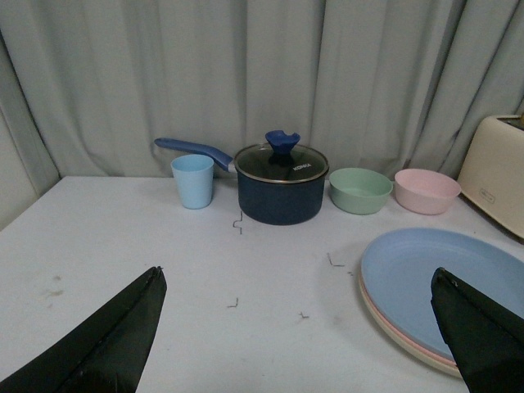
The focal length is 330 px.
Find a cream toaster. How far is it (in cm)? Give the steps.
Position in the image: (492, 172)
Endpoints: (490, 116), (490, 216)
Apparent size = 216 − 116 = 100 px
True size ≈ 18.3 cm
Distance = focal length × true size / apparent size = 330 × 18.3 / 100 = 60.4 cm
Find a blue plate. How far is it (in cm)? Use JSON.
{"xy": [401, 261], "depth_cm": 47.4}
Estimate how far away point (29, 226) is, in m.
0.562
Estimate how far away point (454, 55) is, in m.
0.557
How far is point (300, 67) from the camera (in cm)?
56.2
